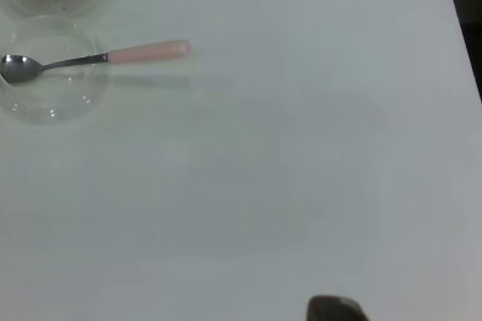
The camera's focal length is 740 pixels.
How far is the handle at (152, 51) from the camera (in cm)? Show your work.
True size ~ 6.3 cm
Edges: (108, 58), (190, 46)
Apparent size = sqrt((190 - 108)**2 + (58 - 46)**2) = 83 px
Depth = focal length * true size / apparent size = 740 * 6.3 / 83 = 56.2 cm
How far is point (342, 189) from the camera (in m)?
0.514
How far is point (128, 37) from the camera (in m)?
0.570
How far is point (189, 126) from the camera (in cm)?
53.5
